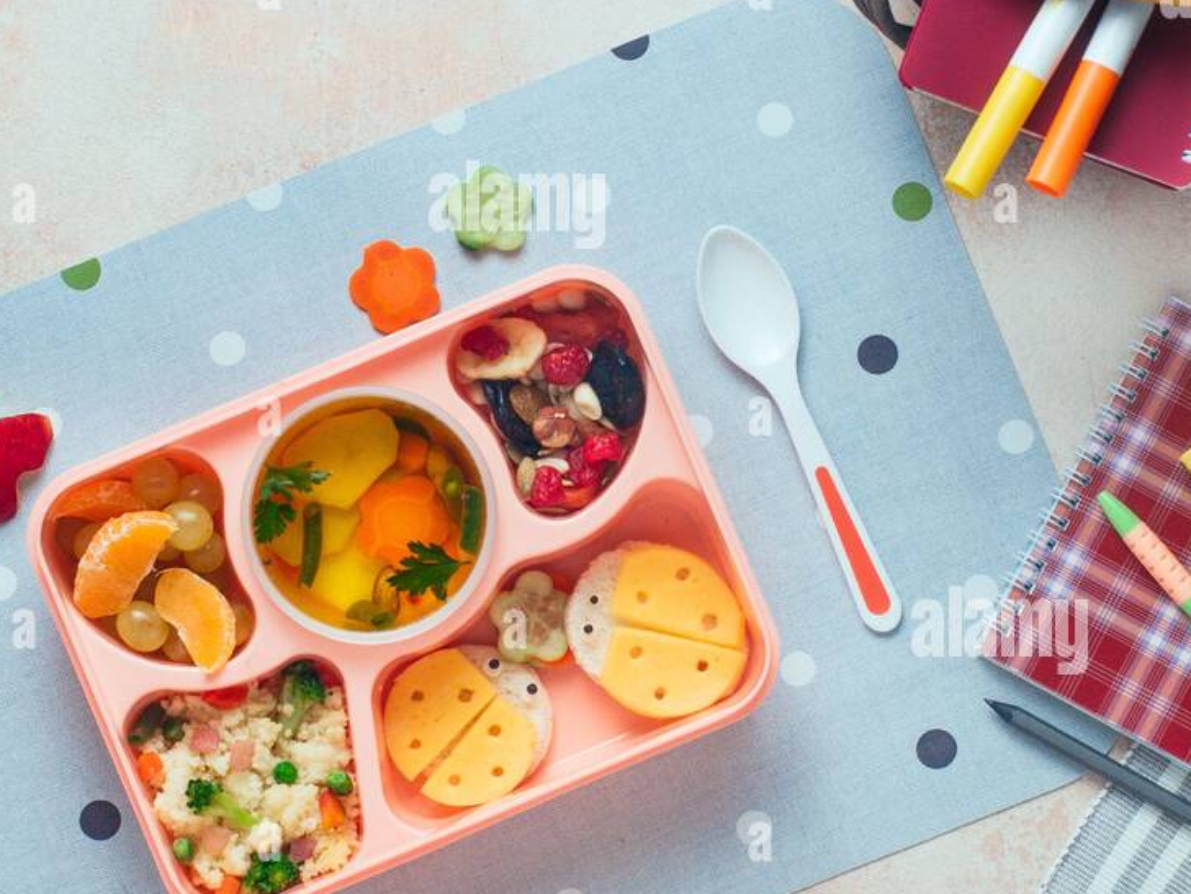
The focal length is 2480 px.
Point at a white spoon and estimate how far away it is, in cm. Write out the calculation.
Position in the image: (771, 361)
Endpoints: (715, 230), (890, 629)
Span in pixels = √((890 - 715)² + (629 - 230)²) = 436 px
True span ≈ 15.6 cm
Depth = focal length × true span / span in pixels = 2480 × 15.6 / 436 = 88.7 cm
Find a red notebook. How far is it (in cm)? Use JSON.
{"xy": [1146, 95], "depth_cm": 82.8}
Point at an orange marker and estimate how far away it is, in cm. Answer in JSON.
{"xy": [1088, 94], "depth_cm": 80.9}
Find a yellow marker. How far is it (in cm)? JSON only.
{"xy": [1018, 89], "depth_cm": 81.1}
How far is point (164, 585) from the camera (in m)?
0.839
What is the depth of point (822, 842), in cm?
88.4
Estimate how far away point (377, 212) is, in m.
0.897
